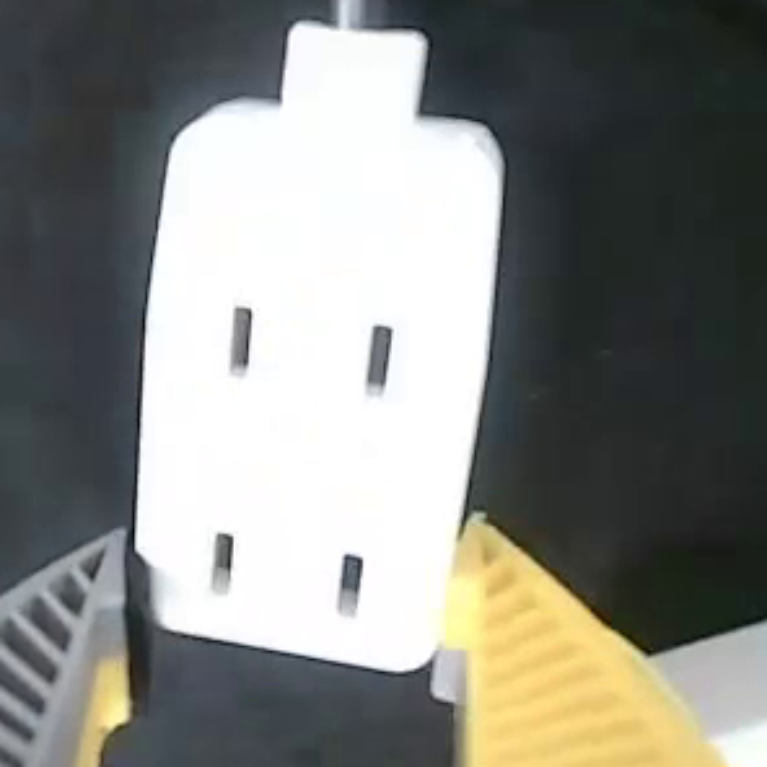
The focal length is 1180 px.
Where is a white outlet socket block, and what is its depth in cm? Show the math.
Pixel: (317, 353)
Endpoints: (279, 652), (352, 32)
Span in the image = sqrt((352 - 279)^2 + (652 - 32)^2) = 624 px
Actual span ≈ 5.7 cm
Depth = focal length * actual span / span in the image = 1180 * 5.7 / 624 = 10.8 cm
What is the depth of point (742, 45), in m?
0.109
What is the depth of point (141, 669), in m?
0.118
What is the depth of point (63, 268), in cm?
11.9
